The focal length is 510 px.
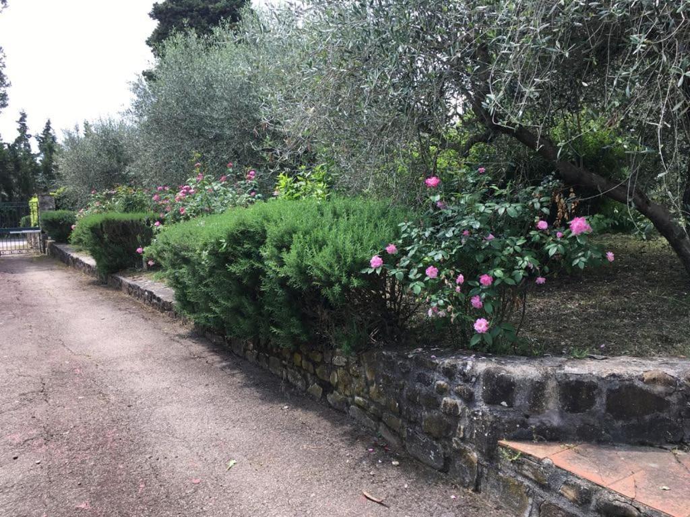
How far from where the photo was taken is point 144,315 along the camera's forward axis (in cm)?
704

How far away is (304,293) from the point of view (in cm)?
381

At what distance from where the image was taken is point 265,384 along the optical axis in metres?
4.42

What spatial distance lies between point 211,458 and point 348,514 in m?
1.02

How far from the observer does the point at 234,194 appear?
6852mm

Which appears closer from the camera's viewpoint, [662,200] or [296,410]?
[296,410]

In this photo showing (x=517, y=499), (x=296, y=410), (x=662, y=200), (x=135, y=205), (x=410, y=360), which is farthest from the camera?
(x=135, y=205)

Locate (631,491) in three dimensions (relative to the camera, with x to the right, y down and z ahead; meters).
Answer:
(1.24, 1.01, 2.21)

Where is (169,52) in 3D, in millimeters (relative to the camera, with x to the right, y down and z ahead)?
(-3608, -4231, 10477)

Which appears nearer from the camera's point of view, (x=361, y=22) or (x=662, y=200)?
(x=361, y=22)

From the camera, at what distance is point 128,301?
8008mm

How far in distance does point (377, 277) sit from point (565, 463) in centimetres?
157

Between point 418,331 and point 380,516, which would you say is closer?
point 380,516

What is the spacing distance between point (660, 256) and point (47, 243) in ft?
52.3

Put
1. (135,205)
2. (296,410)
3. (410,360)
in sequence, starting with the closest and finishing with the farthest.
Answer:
(410,360)
(296,410)
(135,205)

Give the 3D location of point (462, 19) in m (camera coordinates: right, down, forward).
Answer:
(0.82, -1.67, 3.56)

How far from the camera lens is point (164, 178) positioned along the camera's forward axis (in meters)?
10.1

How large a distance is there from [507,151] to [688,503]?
310 cm

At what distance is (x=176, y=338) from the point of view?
5.87 meters

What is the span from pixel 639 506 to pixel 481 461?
31.4 inches

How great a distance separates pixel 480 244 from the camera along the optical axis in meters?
3.16

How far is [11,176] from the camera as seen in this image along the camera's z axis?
3005cm

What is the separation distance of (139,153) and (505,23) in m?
9.33
